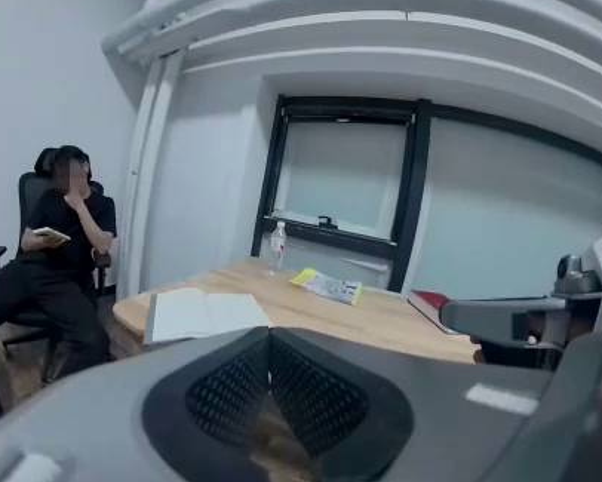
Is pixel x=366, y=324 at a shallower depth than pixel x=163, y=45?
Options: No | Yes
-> Yes
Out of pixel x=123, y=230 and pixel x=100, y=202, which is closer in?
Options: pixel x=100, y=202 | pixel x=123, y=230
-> pixel x=100, y=202
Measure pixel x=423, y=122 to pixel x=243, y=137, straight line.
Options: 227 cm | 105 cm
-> 105 cm
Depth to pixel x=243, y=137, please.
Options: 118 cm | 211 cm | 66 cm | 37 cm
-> 118 cm
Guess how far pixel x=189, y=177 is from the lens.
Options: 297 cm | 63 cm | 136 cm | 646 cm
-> 136 cm
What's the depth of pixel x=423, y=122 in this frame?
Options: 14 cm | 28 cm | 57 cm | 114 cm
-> 114 cm
